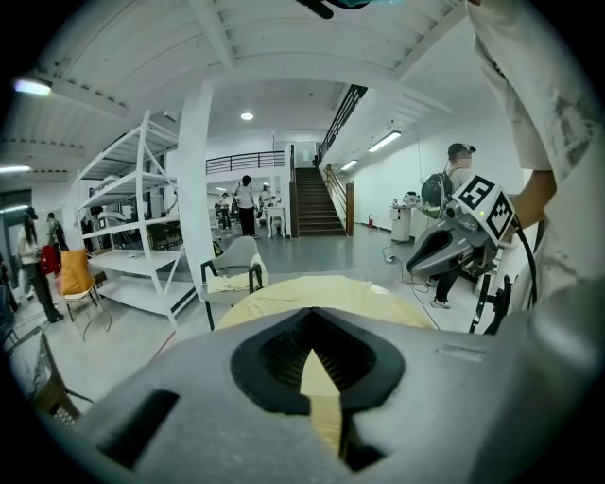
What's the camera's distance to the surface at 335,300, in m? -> It's about 0.441 meters away.
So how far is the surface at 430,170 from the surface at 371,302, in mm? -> 3409 millimeters or so.
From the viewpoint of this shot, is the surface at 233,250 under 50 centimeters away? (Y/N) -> N.
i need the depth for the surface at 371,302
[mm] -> Close to 413 millimeters.
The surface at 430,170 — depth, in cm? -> It's 226.2 centimeters away.
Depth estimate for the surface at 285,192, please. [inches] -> Close to 128.8 inches.
